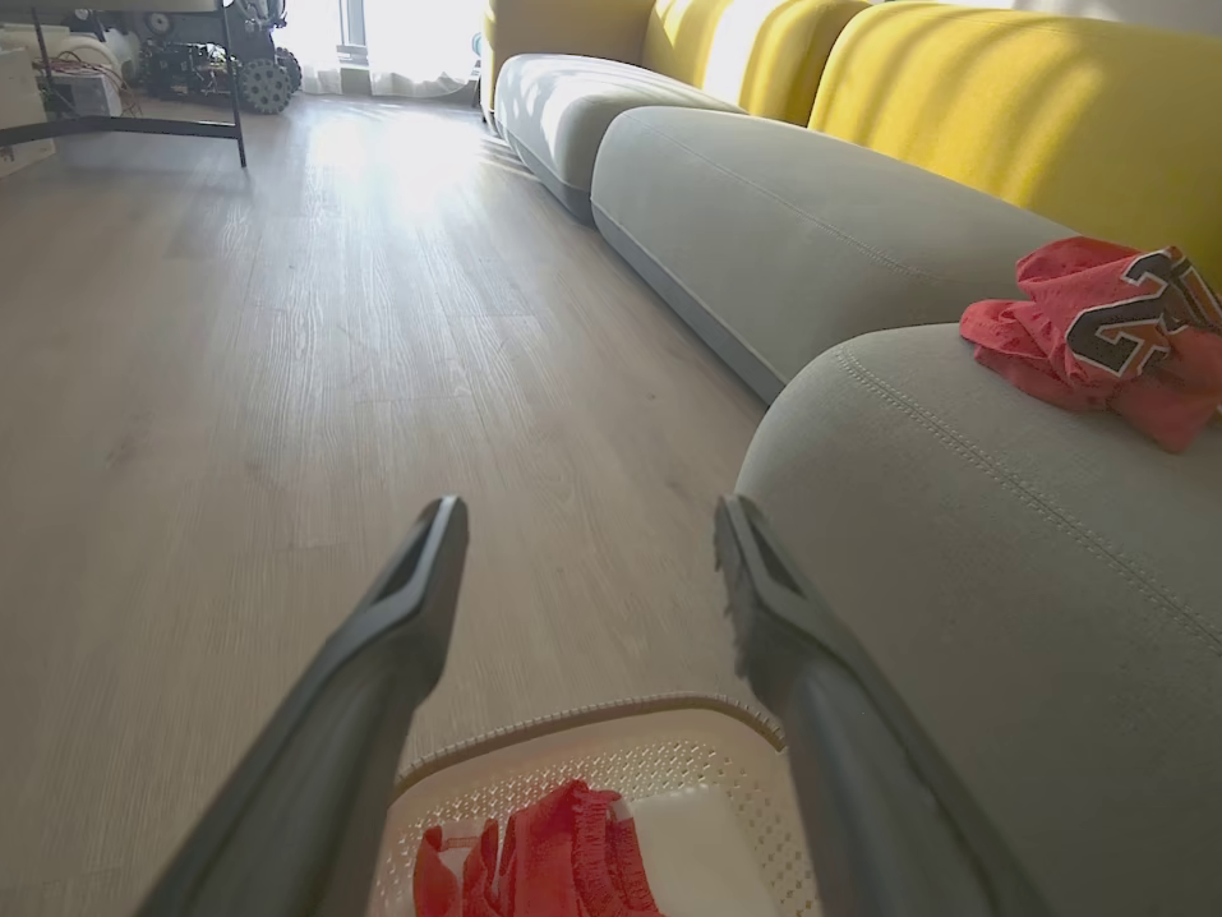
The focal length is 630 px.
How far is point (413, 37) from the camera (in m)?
3.244
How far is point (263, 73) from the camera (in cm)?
258.0
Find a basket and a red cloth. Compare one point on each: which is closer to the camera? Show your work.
Basket: at (682, 751), depth ≈ 47.2 cm
Red cloth: at (1125, 340), depth ≈ 40.7 cm
Compare the depths: 40.7 < 47.2
Closer: red cloth
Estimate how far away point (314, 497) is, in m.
0.796
